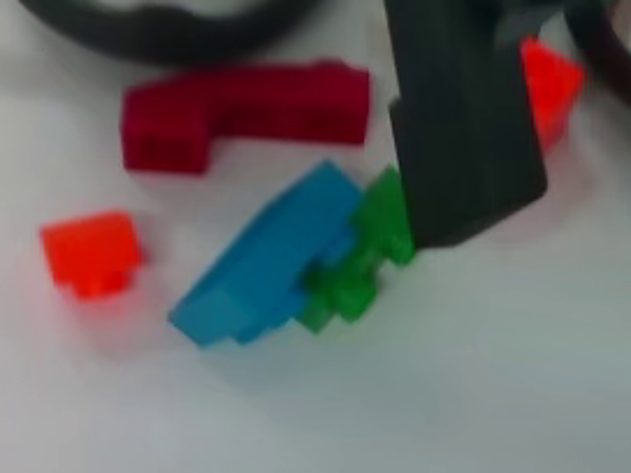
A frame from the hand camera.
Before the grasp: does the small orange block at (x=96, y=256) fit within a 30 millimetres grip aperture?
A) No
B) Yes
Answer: B)
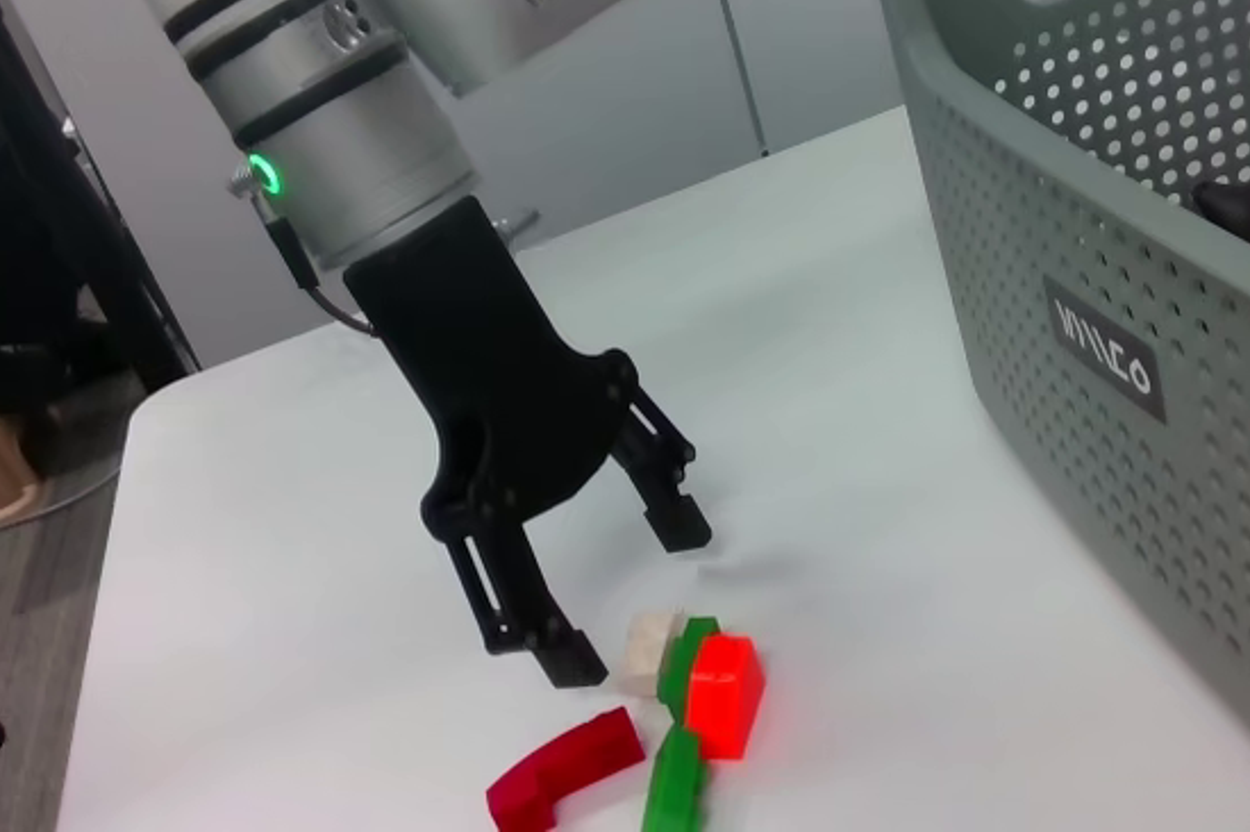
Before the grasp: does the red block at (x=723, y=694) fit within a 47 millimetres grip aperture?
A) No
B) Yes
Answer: B)
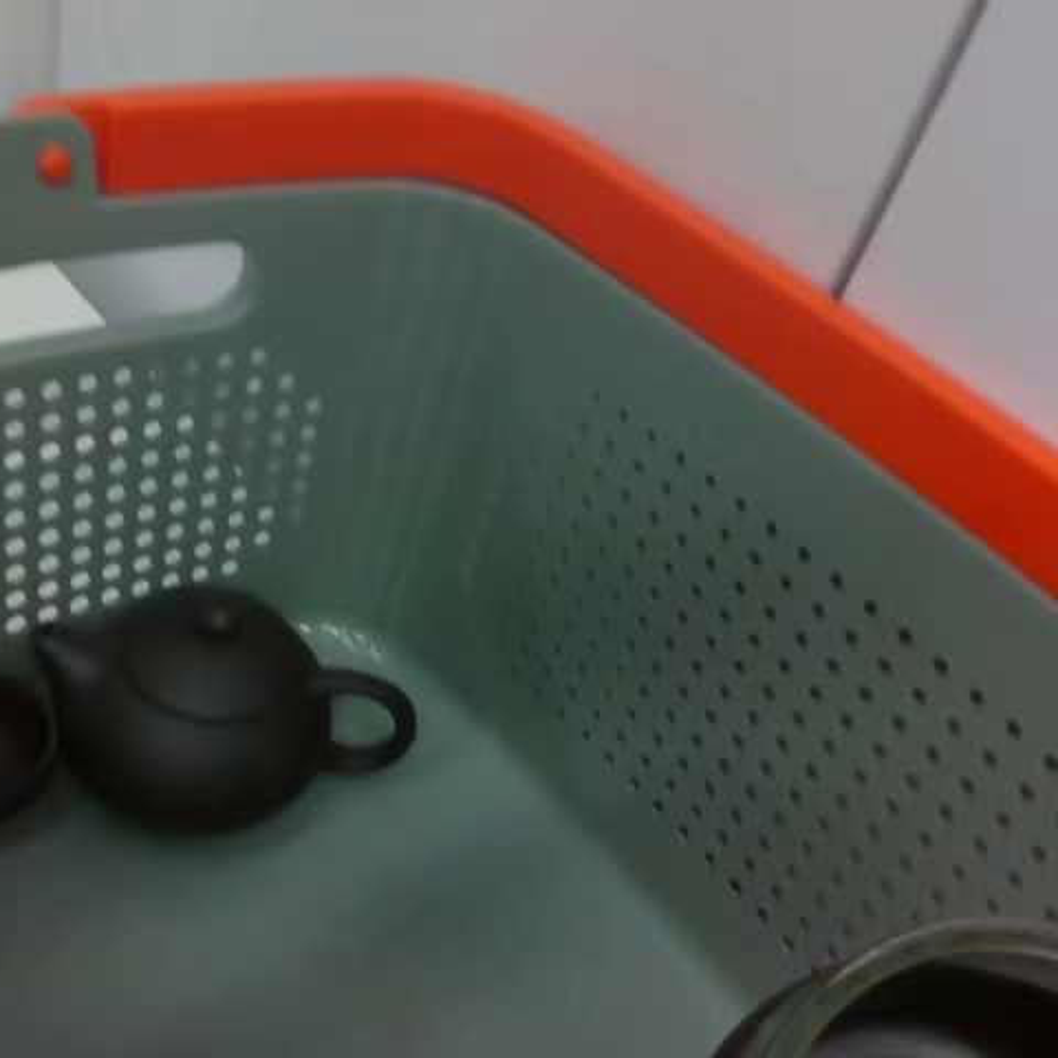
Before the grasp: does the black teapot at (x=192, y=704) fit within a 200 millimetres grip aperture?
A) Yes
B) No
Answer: A)
